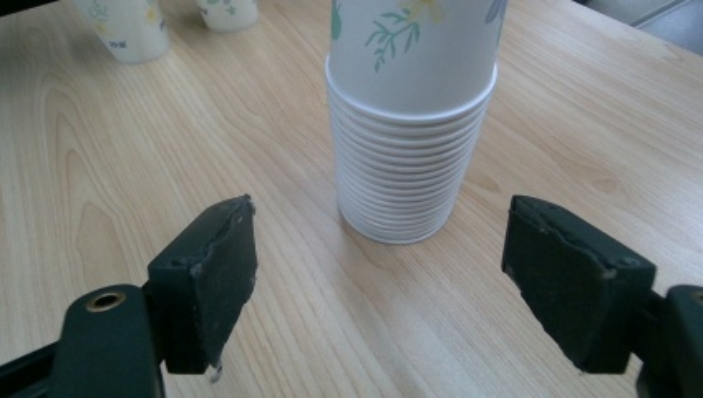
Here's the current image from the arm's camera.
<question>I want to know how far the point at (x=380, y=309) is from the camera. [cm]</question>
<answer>About 18.8 cm.</answer>
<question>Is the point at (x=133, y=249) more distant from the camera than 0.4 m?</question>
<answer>No.</answer>
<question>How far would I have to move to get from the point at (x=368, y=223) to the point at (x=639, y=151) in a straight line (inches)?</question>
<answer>Somewhere around 7.9 in.</answer>
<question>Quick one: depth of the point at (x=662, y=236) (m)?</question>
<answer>About 0.208 m.</answer>
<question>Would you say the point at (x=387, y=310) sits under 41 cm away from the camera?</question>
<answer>Yes.</answer>
